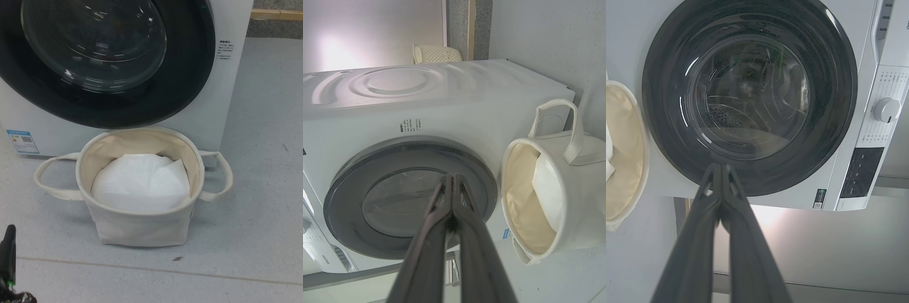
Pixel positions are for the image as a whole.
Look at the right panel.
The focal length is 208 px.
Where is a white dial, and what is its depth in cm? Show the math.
Pixel: (887, 110)
Edges: (874, 106), (897, 113)
Span in pixels = sqrt((897 - 874)**2 + (113 - 106)**2) = 24 px
Real span ~ 5.0 cm
Depth = focal length * real span / span in pixels = 208 * 5.0 / 24 = 43.3 cm
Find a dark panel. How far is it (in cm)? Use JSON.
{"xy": [862, 172], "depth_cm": 51.8}
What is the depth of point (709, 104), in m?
0.54
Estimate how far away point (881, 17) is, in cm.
38.7
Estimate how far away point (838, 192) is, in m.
0.54
